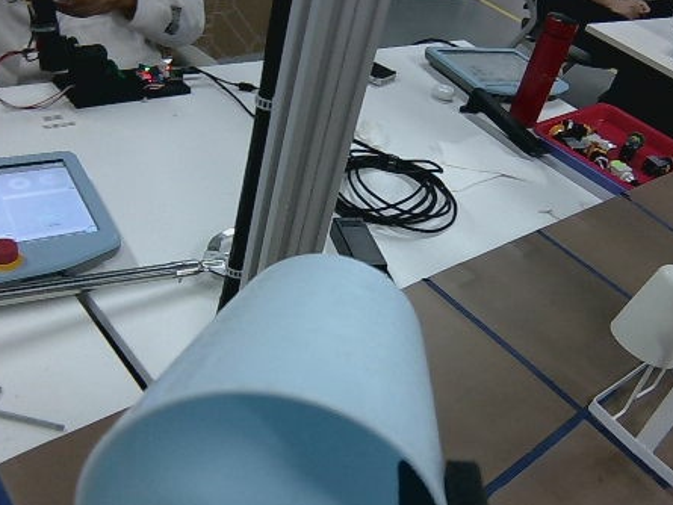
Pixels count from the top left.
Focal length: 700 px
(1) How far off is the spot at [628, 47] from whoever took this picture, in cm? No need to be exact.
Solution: roughly 205 centimeters
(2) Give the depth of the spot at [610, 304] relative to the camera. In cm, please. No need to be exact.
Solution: roughly 87 centimeters
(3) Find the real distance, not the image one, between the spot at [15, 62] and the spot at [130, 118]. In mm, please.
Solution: roughly 207 millimeters
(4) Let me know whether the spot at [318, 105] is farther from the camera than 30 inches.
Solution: no
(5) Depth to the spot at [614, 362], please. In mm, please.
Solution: roughly 783 millimeters
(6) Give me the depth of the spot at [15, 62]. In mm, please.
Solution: roughly 1139 millimeters
